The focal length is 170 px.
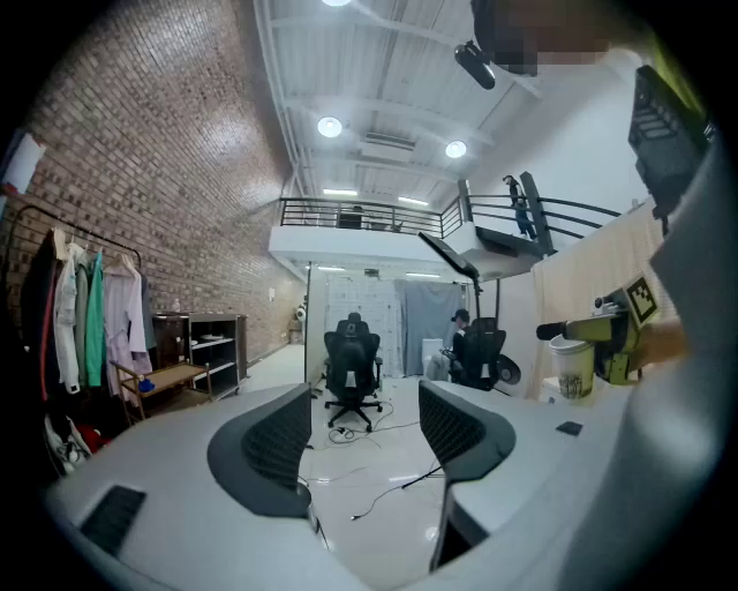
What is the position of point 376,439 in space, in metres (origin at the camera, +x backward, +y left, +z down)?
(-1.260, -0.058, 1.240)

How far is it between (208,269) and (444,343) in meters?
3.772

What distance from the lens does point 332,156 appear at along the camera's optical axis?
3803 millimetres

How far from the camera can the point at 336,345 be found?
4.959 ft

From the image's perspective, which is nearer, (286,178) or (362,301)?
(362,301)

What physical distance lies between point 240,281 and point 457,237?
404.2 centimetres

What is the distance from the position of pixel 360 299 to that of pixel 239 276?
201.8 centimetres

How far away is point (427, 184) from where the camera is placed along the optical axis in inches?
181.43

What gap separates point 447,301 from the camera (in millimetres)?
3070

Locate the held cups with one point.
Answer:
[574, 371]

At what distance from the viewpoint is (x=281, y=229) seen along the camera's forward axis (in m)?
3.453

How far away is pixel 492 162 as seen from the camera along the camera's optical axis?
299.5cm

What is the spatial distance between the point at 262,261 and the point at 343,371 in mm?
2846

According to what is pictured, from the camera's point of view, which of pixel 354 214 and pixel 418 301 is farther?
pixel 354 214

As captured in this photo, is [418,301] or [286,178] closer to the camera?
[418,301]

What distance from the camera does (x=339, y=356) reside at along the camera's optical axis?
147.3 cm

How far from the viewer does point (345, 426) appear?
143.0 cm

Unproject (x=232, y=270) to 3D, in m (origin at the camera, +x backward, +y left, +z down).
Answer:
(-2.209, 2.062, -0.382)
